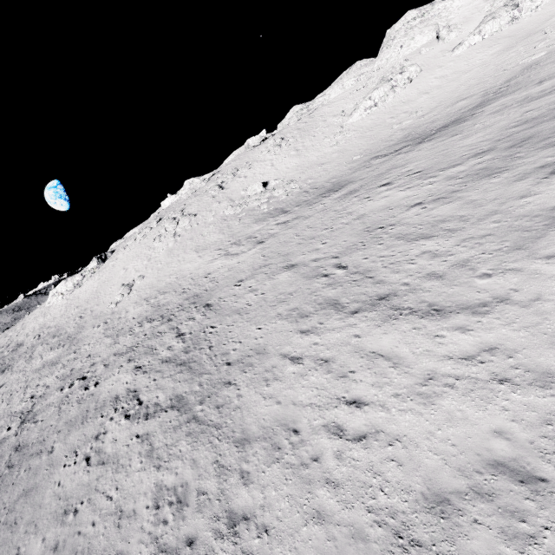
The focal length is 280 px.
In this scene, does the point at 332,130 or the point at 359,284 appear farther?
the point at 332,130

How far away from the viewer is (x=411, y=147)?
2617cm

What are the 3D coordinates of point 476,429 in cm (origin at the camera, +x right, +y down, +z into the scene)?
(488, 373, 680)

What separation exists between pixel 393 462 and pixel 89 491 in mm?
11369

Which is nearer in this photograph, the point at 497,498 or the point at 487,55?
the point at 497,498

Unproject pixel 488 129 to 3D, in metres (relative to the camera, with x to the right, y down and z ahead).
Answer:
(14.80, -10.36, 19.45)

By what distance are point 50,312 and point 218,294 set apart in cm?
4262

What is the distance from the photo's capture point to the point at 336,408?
8.95 m

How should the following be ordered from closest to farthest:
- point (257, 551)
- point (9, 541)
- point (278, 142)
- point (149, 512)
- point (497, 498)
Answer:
point (497, 498), point (257, 551), point (149, 512), point (9, 541), point (278, 142)

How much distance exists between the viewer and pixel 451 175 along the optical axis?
16.9 meters

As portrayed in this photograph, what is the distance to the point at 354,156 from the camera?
3394cm

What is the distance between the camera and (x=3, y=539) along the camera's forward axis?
10.5m

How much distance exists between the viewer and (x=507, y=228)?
1136 centimetres

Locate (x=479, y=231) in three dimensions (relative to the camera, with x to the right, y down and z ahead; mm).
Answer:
(8764, -1979, 12062)

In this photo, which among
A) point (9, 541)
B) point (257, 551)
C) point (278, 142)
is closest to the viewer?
point (257, 551)

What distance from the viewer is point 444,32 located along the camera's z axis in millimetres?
40500

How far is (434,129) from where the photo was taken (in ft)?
89.5

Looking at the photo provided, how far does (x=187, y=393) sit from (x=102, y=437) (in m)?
4.56

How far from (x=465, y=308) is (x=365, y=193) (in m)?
14.5

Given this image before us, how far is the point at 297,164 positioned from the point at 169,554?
4057 centimetres

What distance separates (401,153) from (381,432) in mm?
25987

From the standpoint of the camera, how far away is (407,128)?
32250mm

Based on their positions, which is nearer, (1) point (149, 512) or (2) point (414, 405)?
(2) point (414, 405)
